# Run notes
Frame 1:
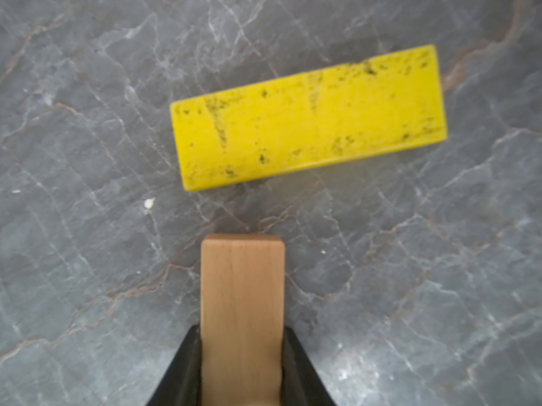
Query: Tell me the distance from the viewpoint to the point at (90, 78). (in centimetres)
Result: 8.9
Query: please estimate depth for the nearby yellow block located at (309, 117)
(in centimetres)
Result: 8.2
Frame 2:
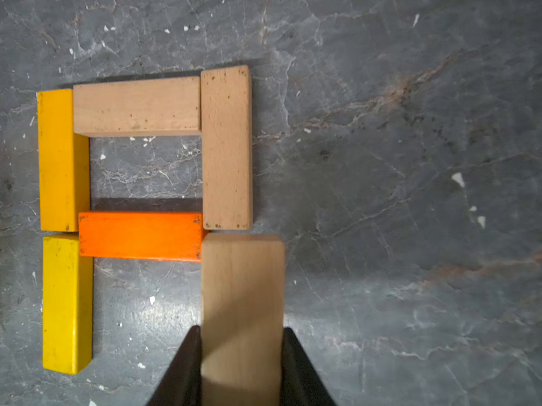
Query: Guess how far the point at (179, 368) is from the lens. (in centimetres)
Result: 6.7
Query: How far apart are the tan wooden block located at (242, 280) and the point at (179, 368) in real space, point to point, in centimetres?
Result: 3.0
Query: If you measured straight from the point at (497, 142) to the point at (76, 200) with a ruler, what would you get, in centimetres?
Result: 25.8
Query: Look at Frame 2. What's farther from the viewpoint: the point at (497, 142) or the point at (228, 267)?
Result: point at (497, 142)
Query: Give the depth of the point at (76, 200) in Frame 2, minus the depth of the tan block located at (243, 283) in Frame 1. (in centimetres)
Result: 6.7
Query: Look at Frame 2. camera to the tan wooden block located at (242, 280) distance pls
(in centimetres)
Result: 7.9
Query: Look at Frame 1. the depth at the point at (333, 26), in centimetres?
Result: 9.5
